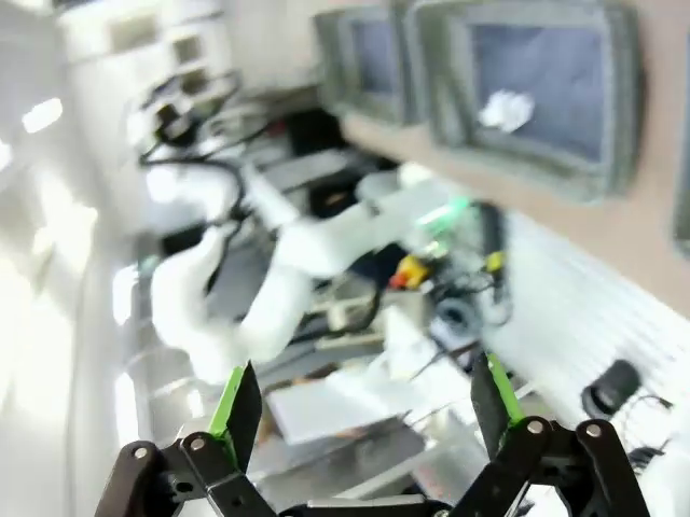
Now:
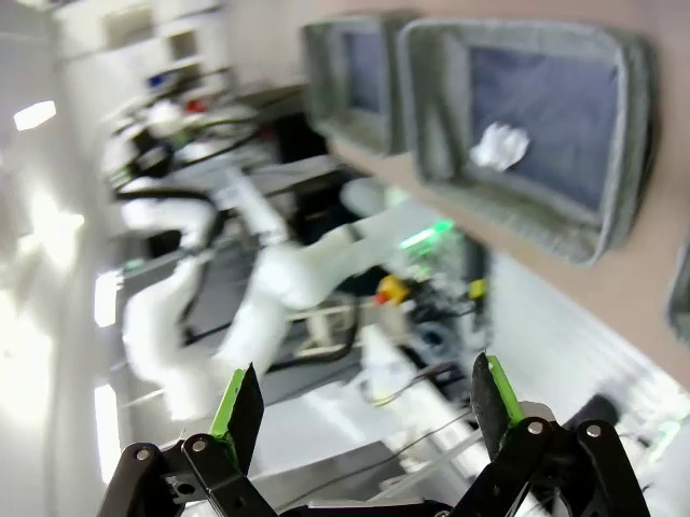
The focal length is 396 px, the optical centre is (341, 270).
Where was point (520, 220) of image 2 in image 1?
[529, 172]
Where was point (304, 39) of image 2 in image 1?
[314, 27]
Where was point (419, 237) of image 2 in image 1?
[436, 214]
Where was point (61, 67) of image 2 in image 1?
[67, 71]
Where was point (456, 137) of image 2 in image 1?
[465, 107]
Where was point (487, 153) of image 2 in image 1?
[495, 115]
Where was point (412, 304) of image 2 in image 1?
[432, 283]
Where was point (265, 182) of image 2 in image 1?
[278, 179]
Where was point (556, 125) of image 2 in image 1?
[556, 87]
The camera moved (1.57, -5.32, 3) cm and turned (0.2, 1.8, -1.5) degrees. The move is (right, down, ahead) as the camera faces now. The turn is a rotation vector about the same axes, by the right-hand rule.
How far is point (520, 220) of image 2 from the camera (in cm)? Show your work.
Same point in image 1: (529, 172)
Lens distortion: too large to triangulate
Depth ≈ 40.4 cm
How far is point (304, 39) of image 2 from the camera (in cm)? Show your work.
Same point in image 1: (314, 27)
Lens distortion: too large to triangulate
Depth ≈ 68.1 cm
